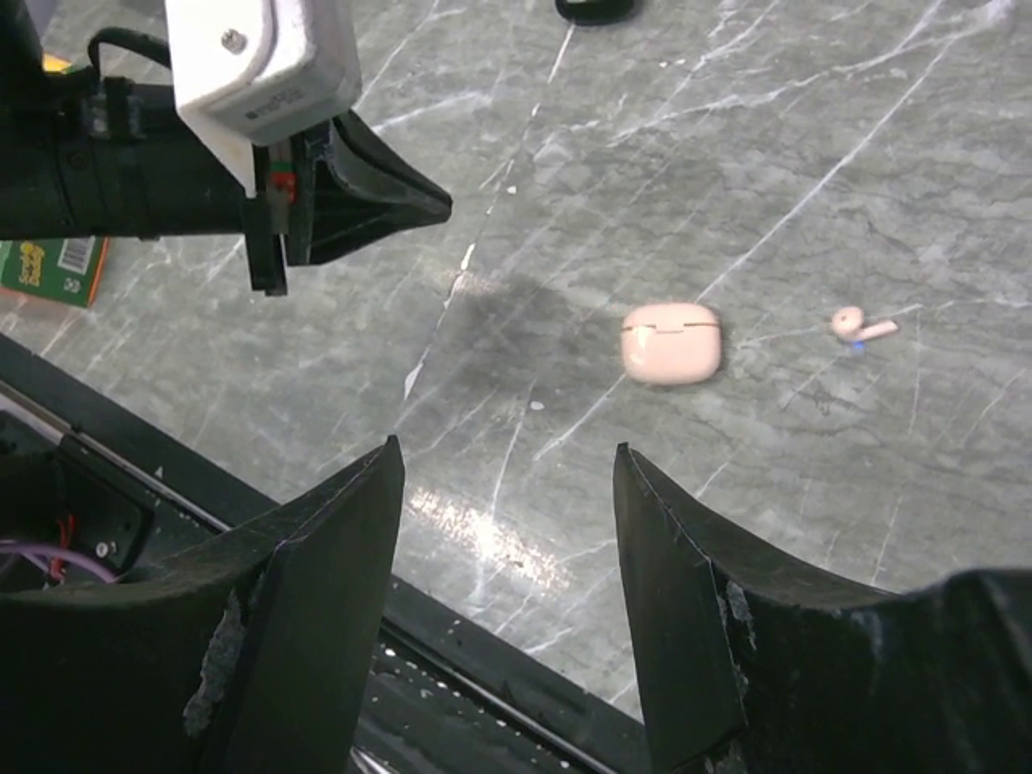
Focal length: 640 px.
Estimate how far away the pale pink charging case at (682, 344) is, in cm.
34.6
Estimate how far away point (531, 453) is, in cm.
38.2
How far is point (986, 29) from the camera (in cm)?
34.0
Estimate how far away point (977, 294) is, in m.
0.322
